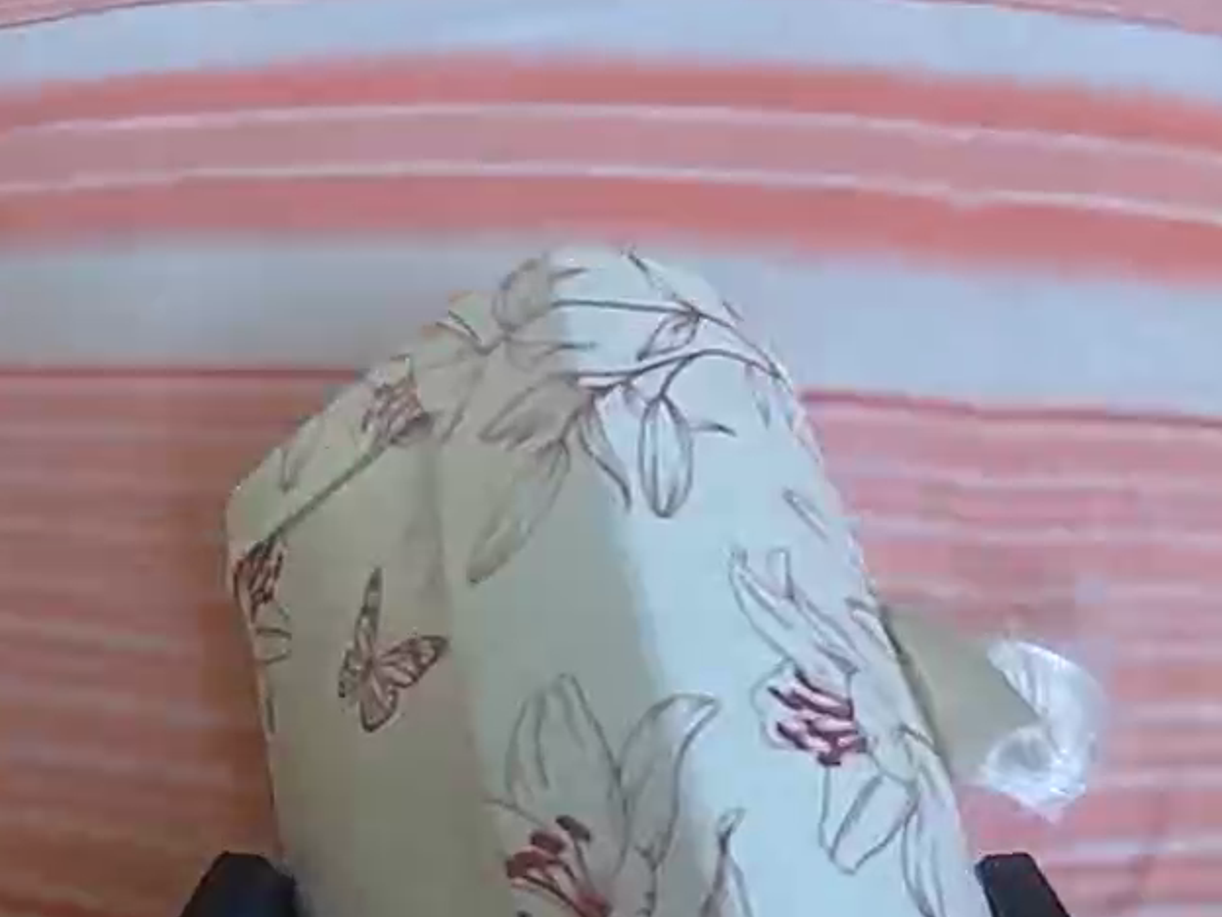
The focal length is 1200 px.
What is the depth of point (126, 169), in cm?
19.0
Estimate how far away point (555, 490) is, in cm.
10.7
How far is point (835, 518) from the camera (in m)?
0.116
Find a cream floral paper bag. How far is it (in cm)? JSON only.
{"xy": [637, 743], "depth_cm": 9.2}
